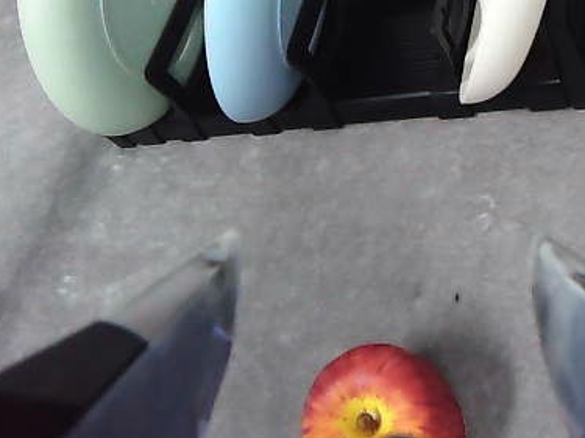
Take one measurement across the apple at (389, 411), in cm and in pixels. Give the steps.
True span ≈ 7.1 cm
Opposite edges: (301, 431), (455, 397)
Apparent span = √((455 − 301)² + (431 − 397)²) = 158 px
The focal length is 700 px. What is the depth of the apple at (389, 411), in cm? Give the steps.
Distance from the camera = focal length × true span ÷ apparent span = 700 × 7.1 ÷ 158 = 31.5 cm
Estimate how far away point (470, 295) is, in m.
0.379
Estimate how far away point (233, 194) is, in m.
0.504
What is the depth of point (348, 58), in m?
0.509
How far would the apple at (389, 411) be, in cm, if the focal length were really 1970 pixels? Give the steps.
Distance from the camera = focal length × true span ÷ apparent span = 1970 × 7.1 ÷ 158 = 88.5 cm
